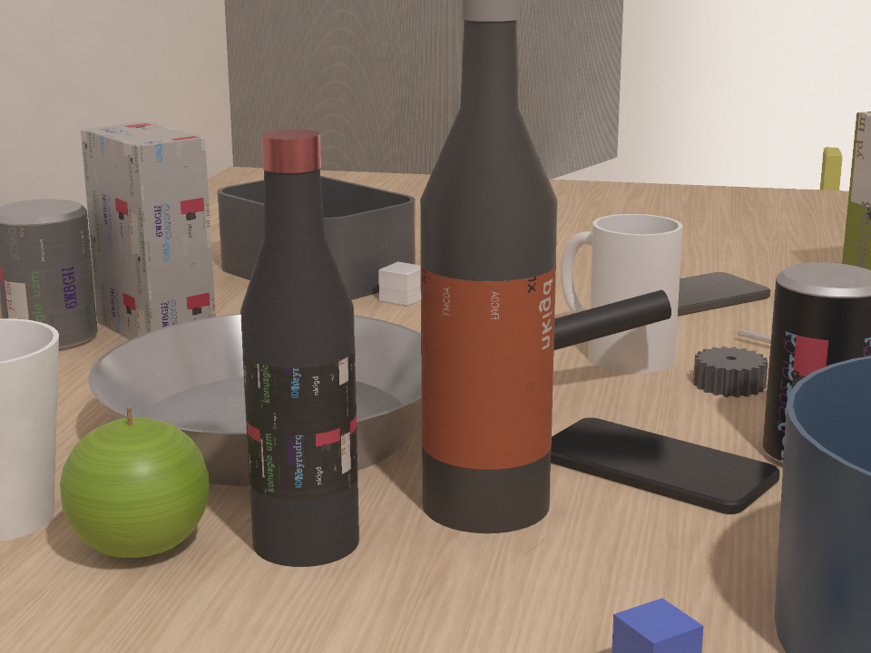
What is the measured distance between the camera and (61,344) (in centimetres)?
105.0

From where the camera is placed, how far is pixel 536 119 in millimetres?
5188

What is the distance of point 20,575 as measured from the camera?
0.71 m

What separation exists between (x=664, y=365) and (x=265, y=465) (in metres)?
0.41

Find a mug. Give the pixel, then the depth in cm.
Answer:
(626,279), 98.1 cm

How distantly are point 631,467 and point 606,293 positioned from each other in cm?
20.7

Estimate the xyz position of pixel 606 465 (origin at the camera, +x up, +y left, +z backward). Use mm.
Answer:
(-87, -106, -822)

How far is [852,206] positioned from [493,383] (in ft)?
1.81

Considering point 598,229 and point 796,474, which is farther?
point 598,229

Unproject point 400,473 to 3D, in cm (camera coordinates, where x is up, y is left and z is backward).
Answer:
(-9.3, 2.2, -83.1)

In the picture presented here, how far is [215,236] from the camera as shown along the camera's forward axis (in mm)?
1404

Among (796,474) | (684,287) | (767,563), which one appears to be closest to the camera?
(796,474)

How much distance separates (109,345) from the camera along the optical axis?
1.07 m

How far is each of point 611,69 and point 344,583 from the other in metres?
5.13

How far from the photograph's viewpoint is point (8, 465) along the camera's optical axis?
731 millimetres

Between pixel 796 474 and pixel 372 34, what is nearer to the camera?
pixel 796 474

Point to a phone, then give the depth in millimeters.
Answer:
[663, 464], 823 millimeters

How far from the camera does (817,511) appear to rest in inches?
23.14

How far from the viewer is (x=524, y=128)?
0.71m
